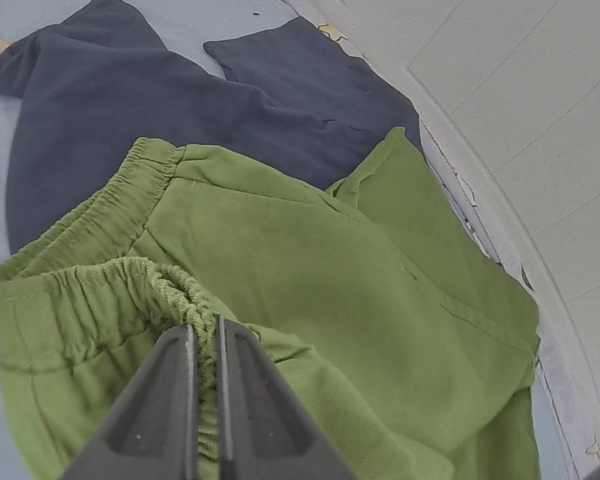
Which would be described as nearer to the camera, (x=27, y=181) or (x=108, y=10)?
(x=27, y=181)

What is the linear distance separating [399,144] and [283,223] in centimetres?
19.5

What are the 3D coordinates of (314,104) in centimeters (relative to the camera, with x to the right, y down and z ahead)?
(1.9, -13.0, 31.4)

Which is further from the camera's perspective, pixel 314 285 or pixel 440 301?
pixel 440 301

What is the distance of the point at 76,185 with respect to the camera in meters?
0.156

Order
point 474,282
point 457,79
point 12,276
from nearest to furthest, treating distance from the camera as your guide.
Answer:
point 12,276 → point 474,282 → point 457,79

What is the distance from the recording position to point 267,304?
177 millimetres

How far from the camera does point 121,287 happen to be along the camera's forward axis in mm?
115

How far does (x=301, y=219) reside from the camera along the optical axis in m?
0.192

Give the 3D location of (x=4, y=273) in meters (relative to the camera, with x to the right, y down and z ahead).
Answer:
(-0.125, 0.022, 0.110)

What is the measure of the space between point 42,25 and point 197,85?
0.161m

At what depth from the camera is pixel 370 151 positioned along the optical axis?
0.335 m

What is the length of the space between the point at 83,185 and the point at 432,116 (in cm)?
38.9

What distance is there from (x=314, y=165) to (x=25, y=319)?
0.236 m

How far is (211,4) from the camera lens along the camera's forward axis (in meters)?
0.320

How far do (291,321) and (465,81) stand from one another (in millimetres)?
337

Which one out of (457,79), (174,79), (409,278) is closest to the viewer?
(174,79)

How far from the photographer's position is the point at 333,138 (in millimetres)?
310

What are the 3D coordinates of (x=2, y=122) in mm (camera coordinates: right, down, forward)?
(-190, -69, 148)

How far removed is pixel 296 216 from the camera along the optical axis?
19.1 cm

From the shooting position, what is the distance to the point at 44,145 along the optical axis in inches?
5.81

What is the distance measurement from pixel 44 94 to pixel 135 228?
10.6 cm

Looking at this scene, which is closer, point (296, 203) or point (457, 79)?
point (296, 203)
